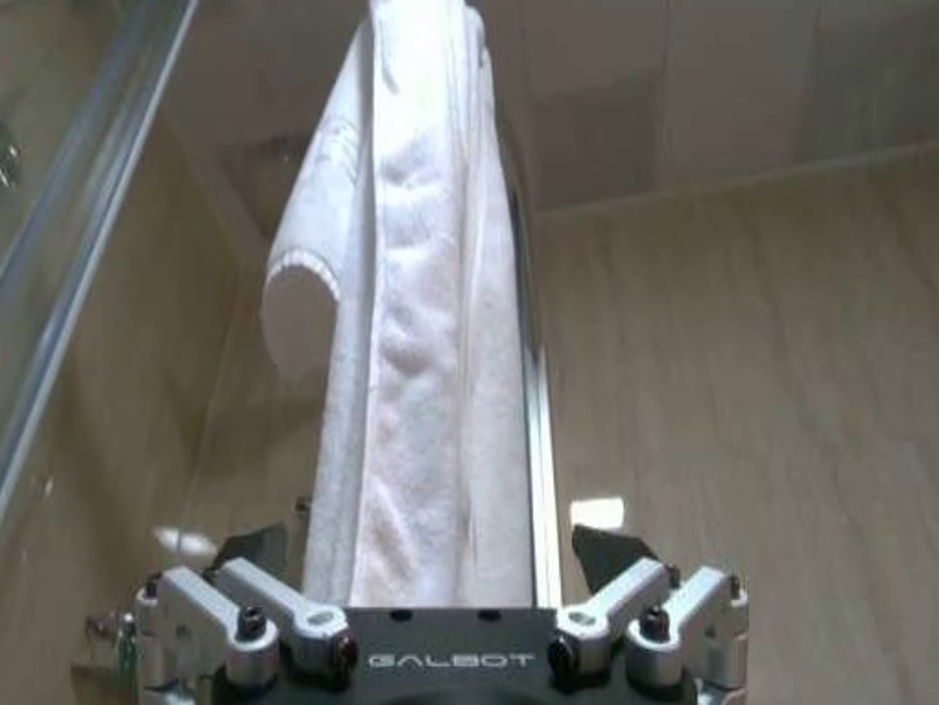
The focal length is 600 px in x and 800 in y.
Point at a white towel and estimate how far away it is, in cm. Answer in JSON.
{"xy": [416, 334], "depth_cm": 49.1}
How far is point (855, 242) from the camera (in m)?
1.346
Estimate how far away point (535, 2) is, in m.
1.268
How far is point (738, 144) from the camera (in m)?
1.431
